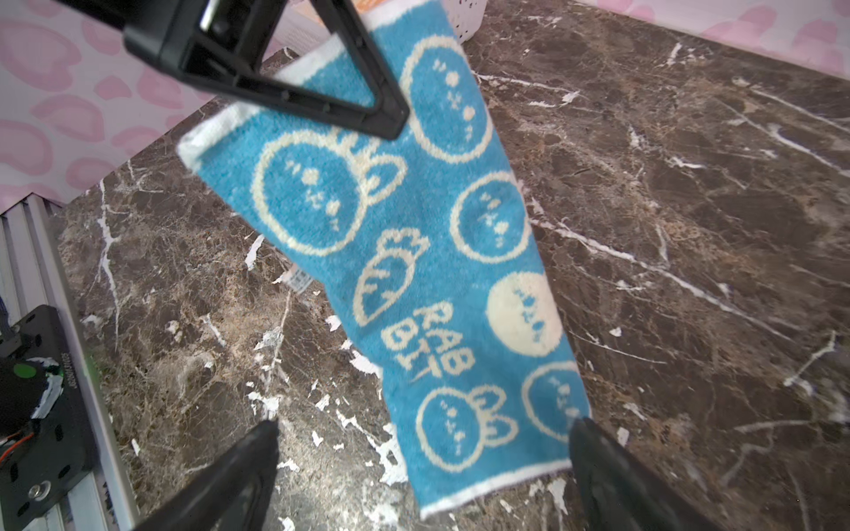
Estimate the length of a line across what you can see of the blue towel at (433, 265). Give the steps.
Actual span: about 18.2 cm
Opposite edges: (344, 130), (566, 467)
Span in the image = sqrt((566 - 344)^2 + (467 - 130)^2) = 404 px
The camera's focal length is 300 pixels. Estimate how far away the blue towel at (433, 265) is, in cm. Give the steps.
Distance from the camera = focal length * actual span / span in the image = 300 * 18.2 / 404 = 13.5 cm
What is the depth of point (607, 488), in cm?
7.5
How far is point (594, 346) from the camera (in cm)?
22.9
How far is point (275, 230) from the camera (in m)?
0.130
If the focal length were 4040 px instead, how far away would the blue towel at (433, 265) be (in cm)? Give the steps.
Distance from the camera = focal length * actual span / span in the image = 4040 * 18.2 / 404 = 182.0 cm
